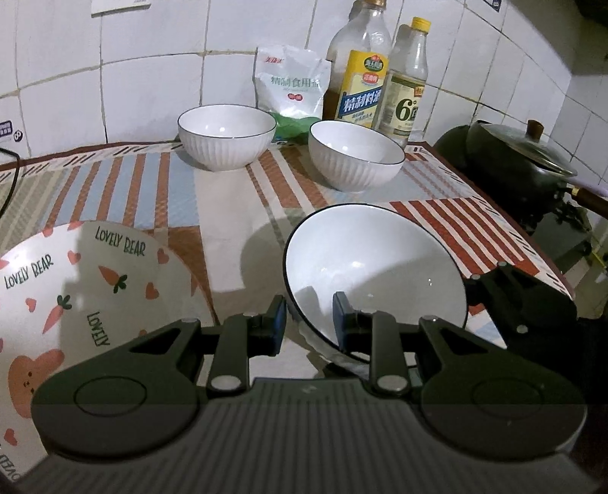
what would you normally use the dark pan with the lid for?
cooking food
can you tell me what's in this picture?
a black gripper is over a kitchen table with white bowls, a plate with carrots and hearts on it, some bottles, a bag and a dark pan off to the right.
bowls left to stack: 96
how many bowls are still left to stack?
there are 96 bowls left to stack.
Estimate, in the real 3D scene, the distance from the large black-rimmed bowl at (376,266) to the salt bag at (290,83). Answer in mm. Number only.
298
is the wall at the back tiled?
yes, with white tiles
